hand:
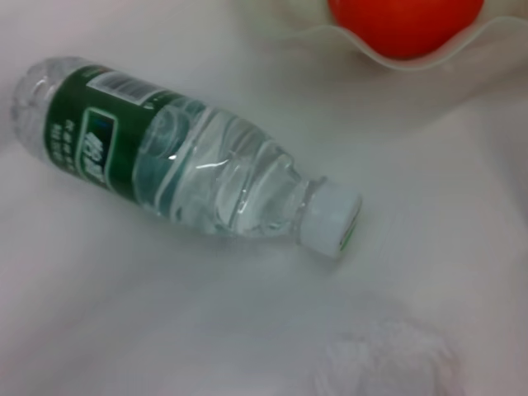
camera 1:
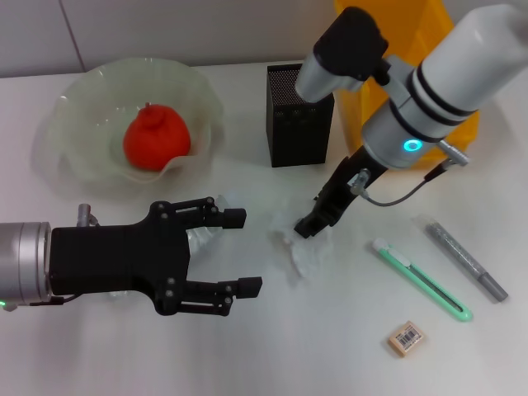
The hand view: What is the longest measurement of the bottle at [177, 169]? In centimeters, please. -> about 17.7 centimetres
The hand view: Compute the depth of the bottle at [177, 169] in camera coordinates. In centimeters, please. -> about 22.4 centimetres
